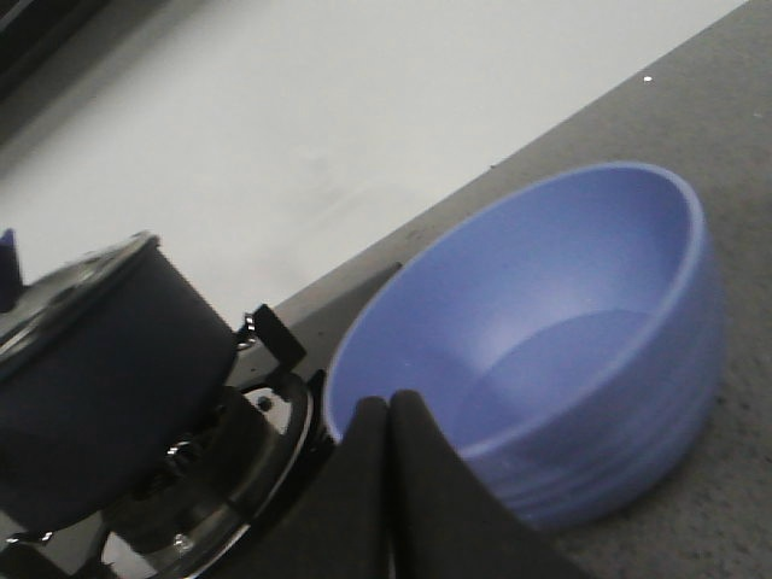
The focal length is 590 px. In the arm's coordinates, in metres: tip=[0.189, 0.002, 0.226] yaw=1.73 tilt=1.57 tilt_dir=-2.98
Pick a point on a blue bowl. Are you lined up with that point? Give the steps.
Blue bowl: at (567, 339)
Where the gripper would land if it went straight down: below the image
Gap right in the image ~ 0.037 m
Gap up in the image ~ 0.143 m
Image right, in the arm's axes = (cos(yaw), sin(yaw)) = (cos(1.73), sin(1.73)) = (-0.159, 0.987)
Image up, in the arm's axes = (-sin(yaw), cos(yaw)) = (-0.987, -0.159)
Move = gap right * image right + gap up * image up = 0.037 * (-0.159, 0.987) + 0.143 * (-0.987, -0.159) = (-0.147, 0.014) m
Target = tip + move = (0.189, 0.002) + (-0.147, 0.014) = (0.042, 0.016) m
Distance to move = sqrt((-0.147)**2 + 0.014**2) = 0.148 m
Lined up (within 0.02 m)? 0.148 >= 0.02, so no
